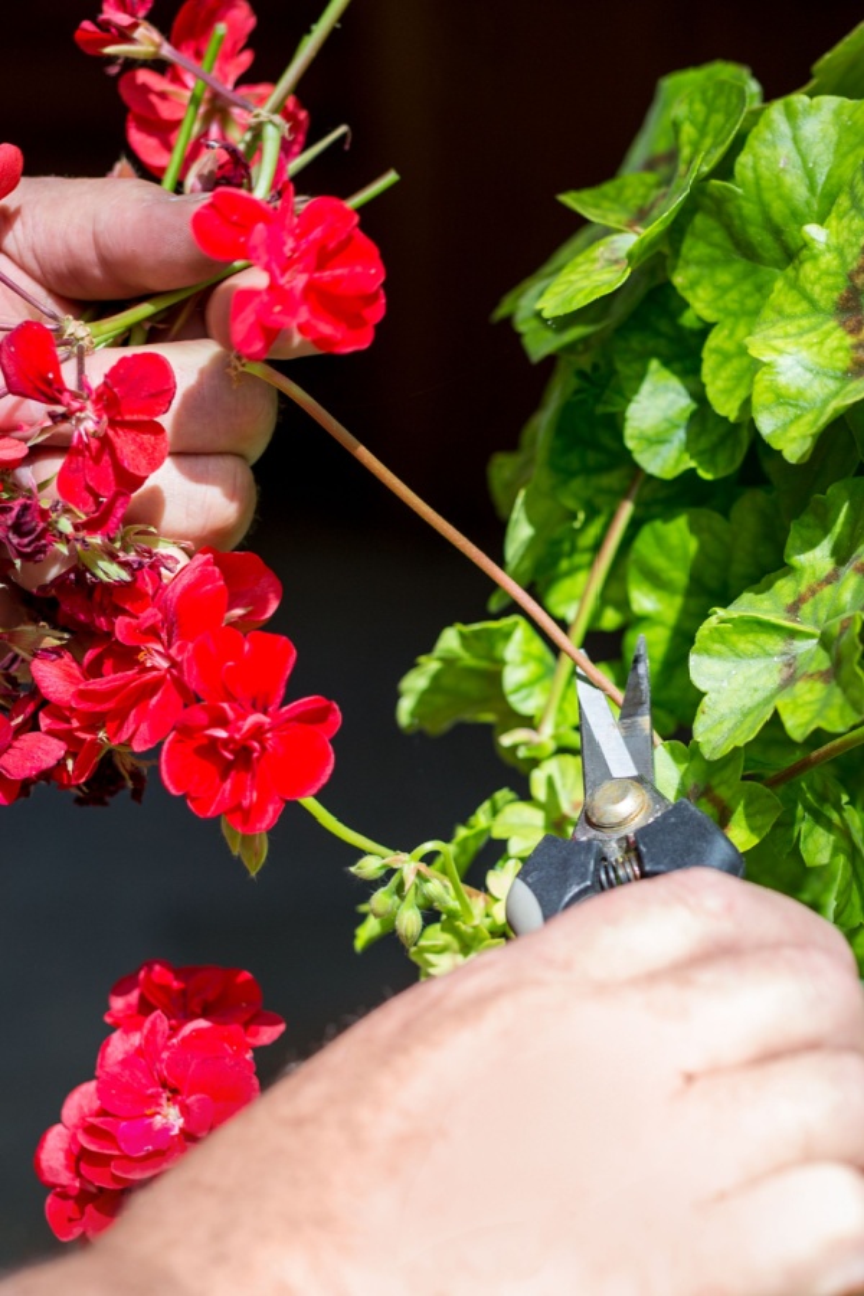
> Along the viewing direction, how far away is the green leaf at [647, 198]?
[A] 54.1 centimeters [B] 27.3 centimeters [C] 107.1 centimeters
A
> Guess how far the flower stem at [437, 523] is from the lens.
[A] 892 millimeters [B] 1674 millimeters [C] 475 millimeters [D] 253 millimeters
C
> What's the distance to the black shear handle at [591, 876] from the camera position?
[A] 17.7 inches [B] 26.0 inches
A
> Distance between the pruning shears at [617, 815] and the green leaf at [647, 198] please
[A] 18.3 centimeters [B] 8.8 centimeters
A
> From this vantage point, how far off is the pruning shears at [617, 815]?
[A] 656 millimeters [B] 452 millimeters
B
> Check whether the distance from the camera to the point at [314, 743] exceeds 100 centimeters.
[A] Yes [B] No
B
